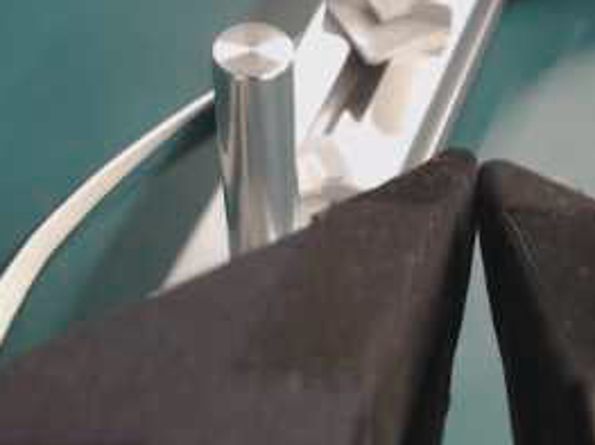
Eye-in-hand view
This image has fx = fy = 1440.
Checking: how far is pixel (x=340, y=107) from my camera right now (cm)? 27.1
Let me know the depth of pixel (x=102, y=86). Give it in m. 0.314
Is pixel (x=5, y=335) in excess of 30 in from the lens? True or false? False.
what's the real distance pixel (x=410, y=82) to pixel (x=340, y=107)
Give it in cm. 1.4
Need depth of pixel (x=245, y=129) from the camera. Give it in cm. 21.4
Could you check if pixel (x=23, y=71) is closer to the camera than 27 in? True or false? True.
